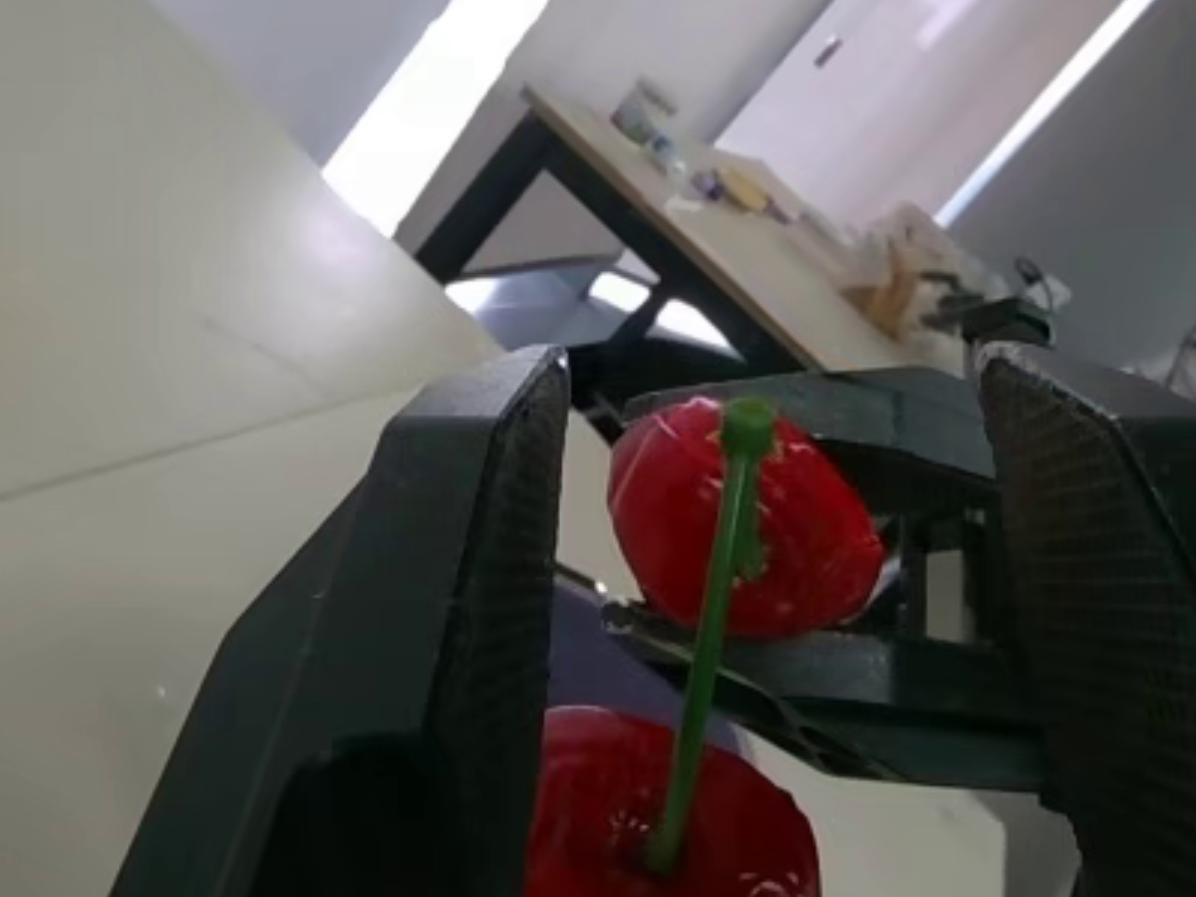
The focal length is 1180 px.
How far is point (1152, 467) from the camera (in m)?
0.071
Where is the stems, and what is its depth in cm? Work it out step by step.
Position in the image: (710, 626)
Edges: (670, 874), (758, 400)
Apparent span = √((758 - 670)² + (874 - 400)²) = 482 px
Physical span ≈ 4.1 cm
Depth = focal length · physical span / apparent span = 1180 · 4.1 / 482 = 10.0 cm
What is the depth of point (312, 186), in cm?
71.9
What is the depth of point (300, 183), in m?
0.712
